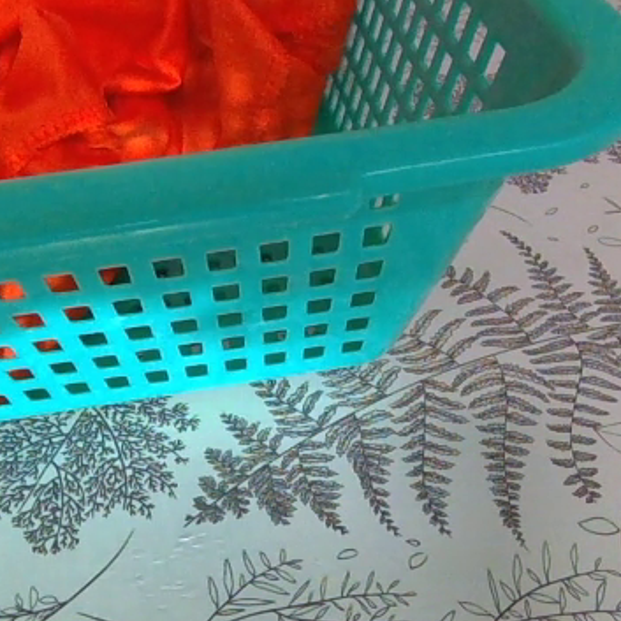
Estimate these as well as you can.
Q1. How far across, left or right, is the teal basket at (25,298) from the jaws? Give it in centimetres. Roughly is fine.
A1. left: 5

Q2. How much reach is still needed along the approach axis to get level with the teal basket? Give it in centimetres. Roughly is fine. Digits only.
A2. 5

